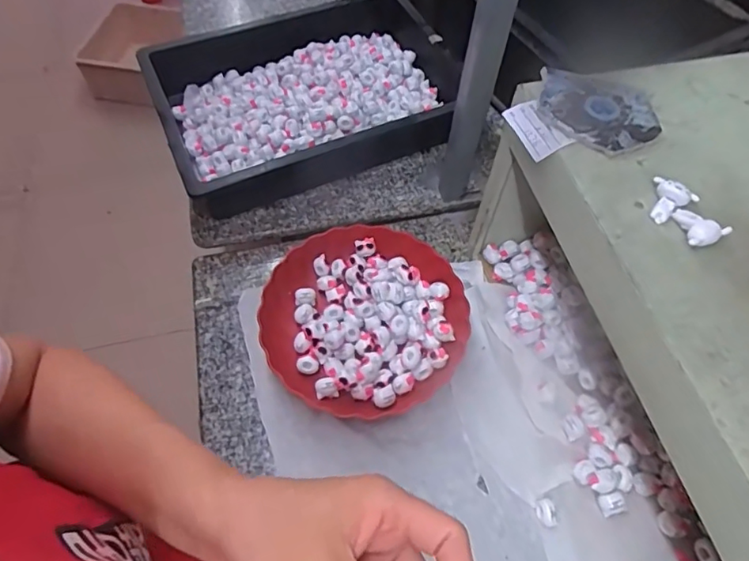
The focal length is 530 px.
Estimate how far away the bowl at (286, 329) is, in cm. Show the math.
Endpoints: (258, 322), (470, 322)
Physical size ~ 26.2 cm
Size in the image = 470 - 258 = 212 px
Distance from the camera = focal length * physical size / size in the image = 530 * 26.2 / 212 = 65.5 cm
